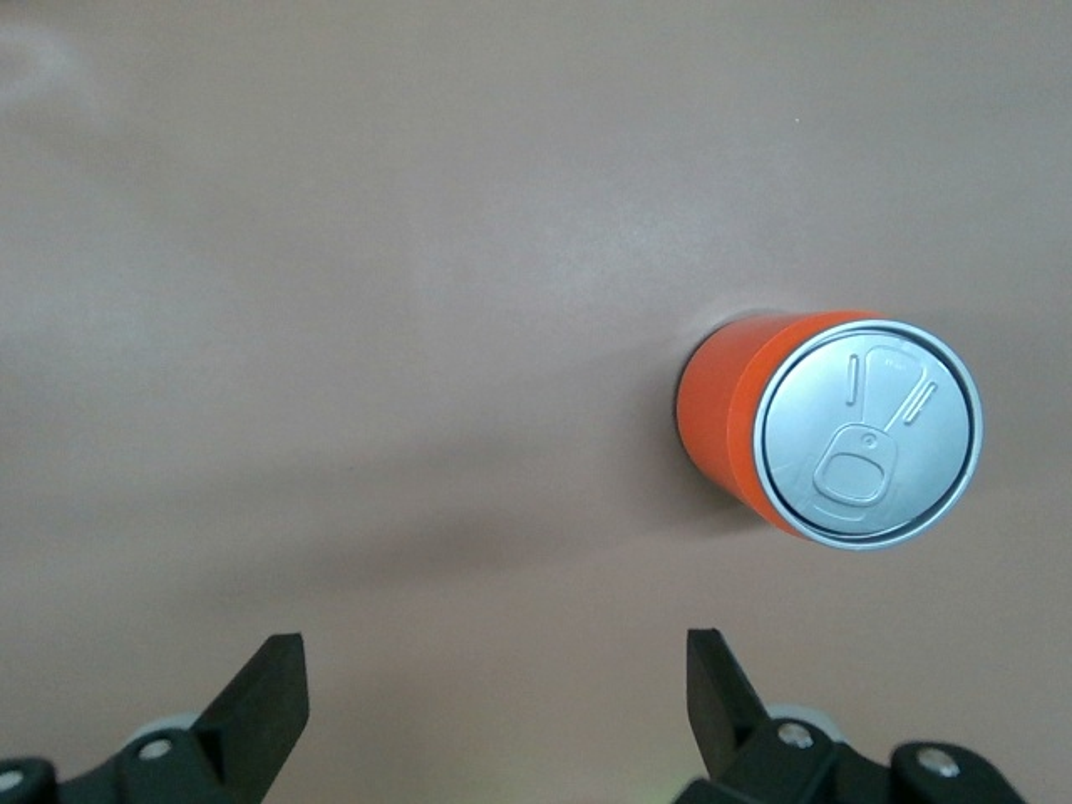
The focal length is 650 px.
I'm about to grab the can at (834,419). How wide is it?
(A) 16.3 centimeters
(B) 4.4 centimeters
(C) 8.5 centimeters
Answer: A
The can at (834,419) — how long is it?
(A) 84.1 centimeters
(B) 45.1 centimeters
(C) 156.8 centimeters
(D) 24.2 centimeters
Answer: D
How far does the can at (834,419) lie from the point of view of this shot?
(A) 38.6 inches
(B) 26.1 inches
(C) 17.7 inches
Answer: C
